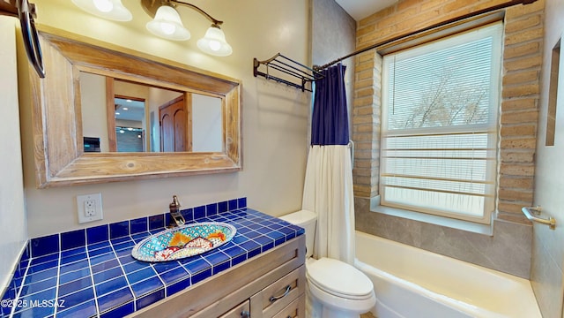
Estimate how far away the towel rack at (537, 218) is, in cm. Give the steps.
Endpoints: (521, 208), (556, 222)
True size ≈ 19.4 cm
Size in the image = √((556 − 521)² + (222 − 208)²) = 38 px
Focal length ≈ 210 px
Depth = focal length × true size / size in the image = 210 × 19.4 / 38 = 107.2 cm
